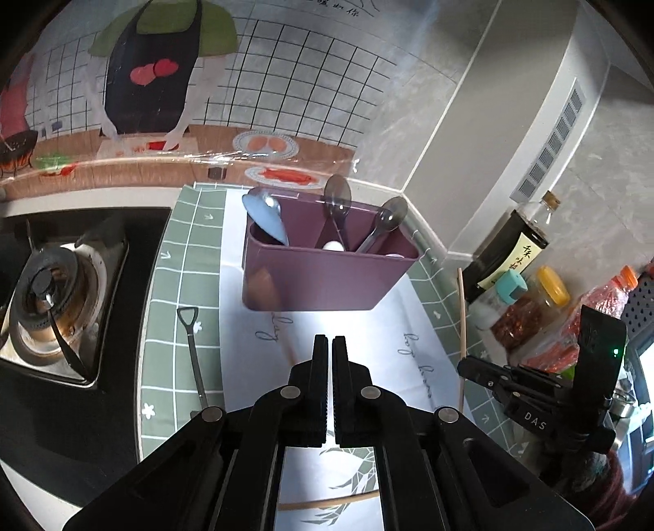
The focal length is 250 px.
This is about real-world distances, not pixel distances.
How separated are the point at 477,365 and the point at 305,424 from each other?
19.7cm

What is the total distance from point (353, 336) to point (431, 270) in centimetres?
22.4

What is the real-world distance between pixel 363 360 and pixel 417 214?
0.34 meters

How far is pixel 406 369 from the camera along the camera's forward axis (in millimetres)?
293

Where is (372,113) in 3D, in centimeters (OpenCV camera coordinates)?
(8.0, -29.7, 38.4)

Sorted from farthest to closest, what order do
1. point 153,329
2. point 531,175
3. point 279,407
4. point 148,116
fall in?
point 531,175
point 148,116
point 153,329
point 279,407

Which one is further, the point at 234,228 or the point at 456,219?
the point at 456,219

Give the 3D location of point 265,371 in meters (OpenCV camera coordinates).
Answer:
(-0.064, 0.096, 0.236)

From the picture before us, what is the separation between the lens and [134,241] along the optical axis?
268mm

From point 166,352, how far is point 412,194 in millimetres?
532

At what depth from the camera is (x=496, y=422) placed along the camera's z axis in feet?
0.87

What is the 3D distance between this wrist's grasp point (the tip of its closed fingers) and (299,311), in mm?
172

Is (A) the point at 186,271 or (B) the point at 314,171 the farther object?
(B) the point at 314,171

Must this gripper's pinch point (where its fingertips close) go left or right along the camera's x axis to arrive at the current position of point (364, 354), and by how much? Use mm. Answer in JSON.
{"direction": "right", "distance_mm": 44}

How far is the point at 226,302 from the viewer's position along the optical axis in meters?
0.27

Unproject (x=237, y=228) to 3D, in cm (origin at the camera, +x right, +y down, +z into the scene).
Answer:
(-13.8, -7.2, 35.9)

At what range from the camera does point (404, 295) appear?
0.39 metres

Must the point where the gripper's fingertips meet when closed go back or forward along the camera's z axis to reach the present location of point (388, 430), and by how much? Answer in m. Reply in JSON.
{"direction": "back", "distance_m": 0.076}

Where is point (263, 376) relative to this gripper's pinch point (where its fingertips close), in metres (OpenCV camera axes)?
(-0.064, 0.065, 0.101)

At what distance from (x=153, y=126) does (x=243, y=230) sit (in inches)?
10.06

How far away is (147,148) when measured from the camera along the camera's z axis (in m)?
0.31

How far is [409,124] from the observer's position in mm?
413

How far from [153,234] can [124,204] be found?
114mm

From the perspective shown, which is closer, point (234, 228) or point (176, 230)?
point (176, 230)

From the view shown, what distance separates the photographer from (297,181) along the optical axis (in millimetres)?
450

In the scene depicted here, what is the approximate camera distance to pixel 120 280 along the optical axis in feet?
0.74

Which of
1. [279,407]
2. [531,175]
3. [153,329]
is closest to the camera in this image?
[279,407]
